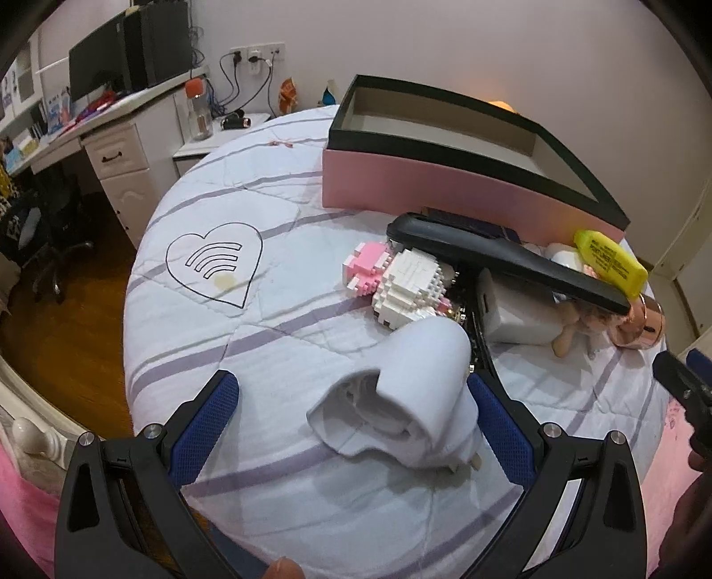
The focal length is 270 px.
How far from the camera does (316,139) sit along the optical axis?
9.85 inches

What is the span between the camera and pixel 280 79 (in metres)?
0.869

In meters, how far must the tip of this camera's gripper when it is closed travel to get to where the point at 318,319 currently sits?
0.026

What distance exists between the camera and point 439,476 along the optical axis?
91 mm

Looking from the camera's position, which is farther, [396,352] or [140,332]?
[140,332]

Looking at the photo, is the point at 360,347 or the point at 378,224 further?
the point at 378,224

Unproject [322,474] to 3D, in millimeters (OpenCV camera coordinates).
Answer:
(-11, 71, 90)

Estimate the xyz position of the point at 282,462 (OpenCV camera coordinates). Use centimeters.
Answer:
(-2.6, 6.7, 9.1)

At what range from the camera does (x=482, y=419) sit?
0.088 metres

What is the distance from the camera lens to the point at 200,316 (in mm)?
126

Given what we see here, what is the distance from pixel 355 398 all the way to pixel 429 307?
0.176 feet

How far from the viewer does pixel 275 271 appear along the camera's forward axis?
146 millimetres

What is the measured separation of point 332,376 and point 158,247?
14.1cm

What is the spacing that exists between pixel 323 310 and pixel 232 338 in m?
0.047

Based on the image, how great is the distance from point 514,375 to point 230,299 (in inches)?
6.05

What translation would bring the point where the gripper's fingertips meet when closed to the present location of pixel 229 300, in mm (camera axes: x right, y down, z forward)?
(-62, -31, 2)

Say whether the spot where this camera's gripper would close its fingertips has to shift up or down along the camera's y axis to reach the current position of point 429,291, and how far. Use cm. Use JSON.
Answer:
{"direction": "up", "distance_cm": 3.5}

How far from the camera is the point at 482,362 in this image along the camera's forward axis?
0.116 meters

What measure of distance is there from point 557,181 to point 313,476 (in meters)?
0.388

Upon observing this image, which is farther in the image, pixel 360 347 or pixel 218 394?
pixel 360 347

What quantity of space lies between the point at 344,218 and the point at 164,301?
124 millimetres

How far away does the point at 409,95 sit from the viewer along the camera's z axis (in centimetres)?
28.6

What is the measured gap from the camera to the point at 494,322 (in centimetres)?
12.4

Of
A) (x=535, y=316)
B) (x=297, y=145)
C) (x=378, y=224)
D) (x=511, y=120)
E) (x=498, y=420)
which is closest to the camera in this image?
(x=498, y=420)

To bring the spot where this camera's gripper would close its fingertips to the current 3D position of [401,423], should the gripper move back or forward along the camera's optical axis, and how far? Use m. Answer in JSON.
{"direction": "back", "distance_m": 0.041}

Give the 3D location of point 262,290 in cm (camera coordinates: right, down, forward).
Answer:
(-4.5, -0.1, 13.8)

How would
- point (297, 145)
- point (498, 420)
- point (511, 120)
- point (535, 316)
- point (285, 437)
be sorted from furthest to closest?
point (511, 120) > point (297, 145) > point (535, 316) > point (285, 437) > point (498, 420)
